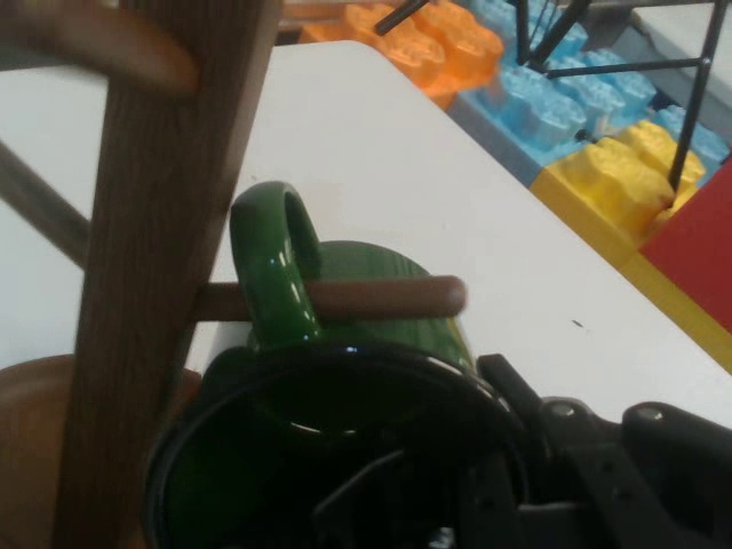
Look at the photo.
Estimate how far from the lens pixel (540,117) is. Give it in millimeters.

It's roughly 877 mm from the lens.

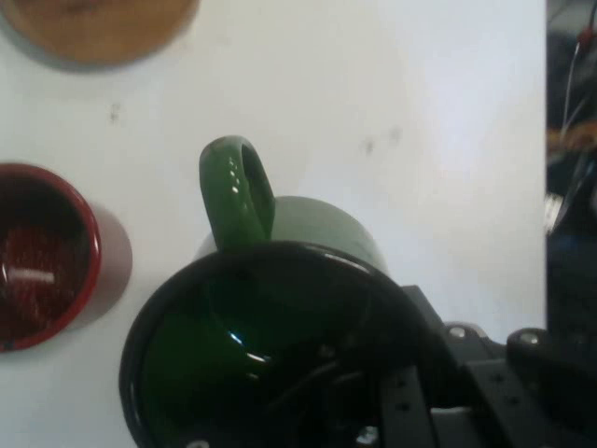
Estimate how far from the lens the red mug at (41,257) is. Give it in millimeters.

It's roughly 395 mm from the lens.

